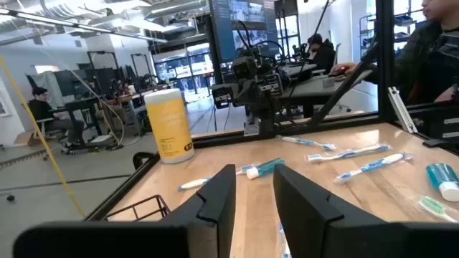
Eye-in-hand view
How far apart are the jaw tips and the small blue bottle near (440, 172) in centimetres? From the fingertips, the distance to the small blue bottle near (440, 172) comes to 43.3 centimetres.
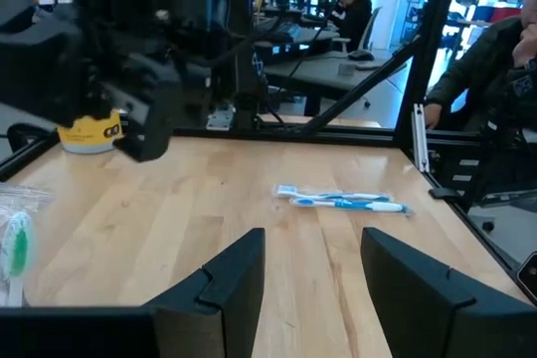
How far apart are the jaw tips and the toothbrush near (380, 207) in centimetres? From the fingertips, the distance to the toothbrush near (380, 207) comes to 42.6 centimetres.
